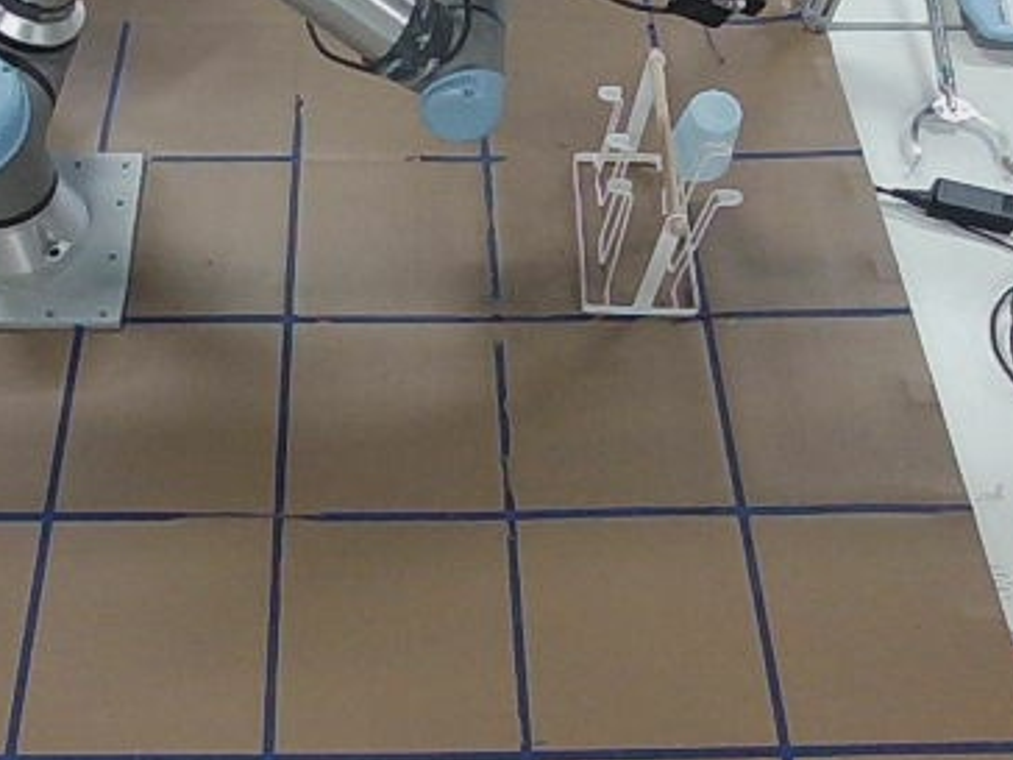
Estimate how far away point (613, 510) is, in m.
1.061
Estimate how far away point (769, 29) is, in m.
1.399
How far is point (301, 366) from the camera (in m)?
1.151
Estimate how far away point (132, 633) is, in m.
1.002
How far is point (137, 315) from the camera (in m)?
1.185
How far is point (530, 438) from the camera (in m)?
1.103
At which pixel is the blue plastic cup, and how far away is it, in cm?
(705, 132), 112.1 cm
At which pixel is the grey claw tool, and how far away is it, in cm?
(944, 109), 141.1 cm
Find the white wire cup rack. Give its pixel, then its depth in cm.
(635, 238), 121.9 cm
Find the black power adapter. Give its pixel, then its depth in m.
(950, 196), 1.332 m
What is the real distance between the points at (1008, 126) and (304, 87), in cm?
96.4
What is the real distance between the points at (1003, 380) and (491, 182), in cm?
65.2
